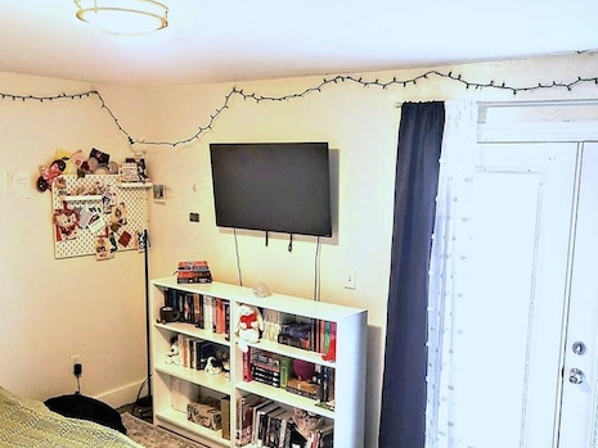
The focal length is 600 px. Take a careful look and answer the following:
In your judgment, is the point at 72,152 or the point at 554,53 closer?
the point at 554,53

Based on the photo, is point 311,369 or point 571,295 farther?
point 311,369

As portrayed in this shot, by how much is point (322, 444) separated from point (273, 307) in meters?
0.83

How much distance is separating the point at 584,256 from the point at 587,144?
1.69ft

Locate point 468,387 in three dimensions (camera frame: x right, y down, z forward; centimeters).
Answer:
(90, 86, 310)

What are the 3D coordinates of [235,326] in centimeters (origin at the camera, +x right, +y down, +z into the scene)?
(-38, 63, 366)

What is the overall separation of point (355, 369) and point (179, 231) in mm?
1816

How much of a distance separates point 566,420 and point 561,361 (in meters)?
0.29

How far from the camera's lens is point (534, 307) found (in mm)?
2904

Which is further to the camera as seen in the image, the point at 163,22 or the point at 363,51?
the point at 363,51

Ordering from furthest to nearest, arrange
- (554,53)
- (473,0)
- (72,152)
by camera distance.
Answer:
(72,152), (554,53), (473,0)

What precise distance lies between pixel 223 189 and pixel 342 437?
1719 mm

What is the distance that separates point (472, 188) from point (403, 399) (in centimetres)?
121

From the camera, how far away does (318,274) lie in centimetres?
368

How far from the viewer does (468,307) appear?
3.05m

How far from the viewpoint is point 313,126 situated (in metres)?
3.62

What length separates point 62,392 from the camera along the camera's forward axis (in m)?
4.19

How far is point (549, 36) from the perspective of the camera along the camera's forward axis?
91.6 inches

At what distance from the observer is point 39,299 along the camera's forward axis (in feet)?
13.2

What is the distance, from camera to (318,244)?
3656 mm

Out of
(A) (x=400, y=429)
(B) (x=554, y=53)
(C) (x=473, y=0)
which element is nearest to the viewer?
(C) (x=473, y=0)

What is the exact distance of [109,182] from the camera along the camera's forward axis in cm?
434

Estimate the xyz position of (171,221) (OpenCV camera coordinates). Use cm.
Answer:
(-95, -2, 451)
